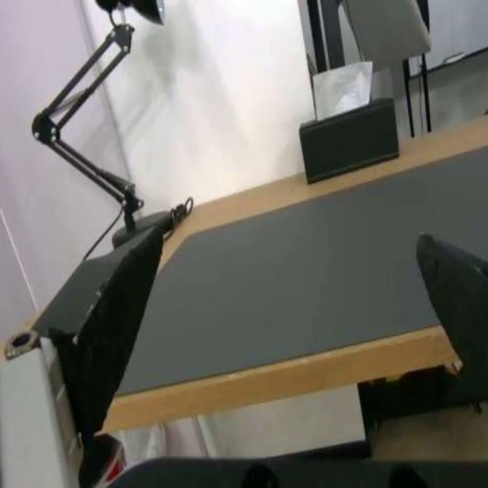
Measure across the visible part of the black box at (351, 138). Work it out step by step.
True size: about 18.9 cm
Opposite edges: (303, 153), (396, 125)
Size in pixels = sqrt((396 - 303)^2 + (153 - 125)^2) = 97 px
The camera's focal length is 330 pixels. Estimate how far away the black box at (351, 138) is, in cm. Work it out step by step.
Depth = focal length * true size / size in pixels = 330 * 18.9 / 97 = 64.3 cm
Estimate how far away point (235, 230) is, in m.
0.60
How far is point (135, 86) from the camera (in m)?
0.86
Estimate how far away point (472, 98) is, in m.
2.50
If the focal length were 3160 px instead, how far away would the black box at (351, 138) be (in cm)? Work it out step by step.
Depth = focal length * true size / size in pixels = 3160 * 18.9 / 97 = 615.7 cm
